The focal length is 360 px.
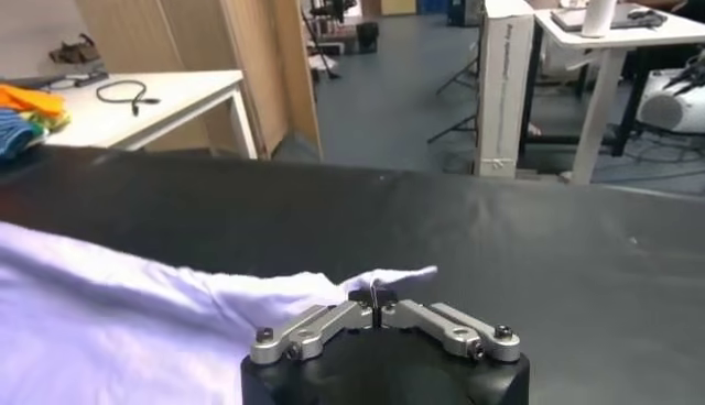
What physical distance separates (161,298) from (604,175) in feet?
6.910

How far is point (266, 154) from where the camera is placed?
2.190 m

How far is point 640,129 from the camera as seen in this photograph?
2.120 metres

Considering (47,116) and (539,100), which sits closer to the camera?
(47,116)

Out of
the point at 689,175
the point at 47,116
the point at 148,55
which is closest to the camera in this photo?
the point at 47,116

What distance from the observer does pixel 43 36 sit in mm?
2953

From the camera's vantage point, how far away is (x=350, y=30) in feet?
16.570

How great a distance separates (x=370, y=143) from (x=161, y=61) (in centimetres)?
137.3

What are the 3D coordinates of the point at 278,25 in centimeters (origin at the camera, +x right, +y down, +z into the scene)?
(-45.6, -108.9, 215.0)

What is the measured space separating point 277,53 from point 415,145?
1.051 m

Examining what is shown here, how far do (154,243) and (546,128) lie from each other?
2.513 m

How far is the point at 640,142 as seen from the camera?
6.722 feet

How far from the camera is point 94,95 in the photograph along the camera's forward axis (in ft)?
3.656

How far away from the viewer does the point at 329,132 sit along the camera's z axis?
2.725 metres

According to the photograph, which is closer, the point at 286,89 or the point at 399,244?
the point at 399,244

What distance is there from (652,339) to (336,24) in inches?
227.72

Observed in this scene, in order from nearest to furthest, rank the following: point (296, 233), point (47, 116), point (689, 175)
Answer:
point (296, 233)
point (47, 116)
point (689, 175)

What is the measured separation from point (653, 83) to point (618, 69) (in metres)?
1.357

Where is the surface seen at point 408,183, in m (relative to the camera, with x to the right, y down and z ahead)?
(0.071, -0.033, 0.483)

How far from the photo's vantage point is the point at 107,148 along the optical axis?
0.714 metres

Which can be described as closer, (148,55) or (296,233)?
(296,233)

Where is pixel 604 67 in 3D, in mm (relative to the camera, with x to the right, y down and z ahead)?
(758, -427, 1088)

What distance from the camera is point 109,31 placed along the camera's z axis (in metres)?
2.072
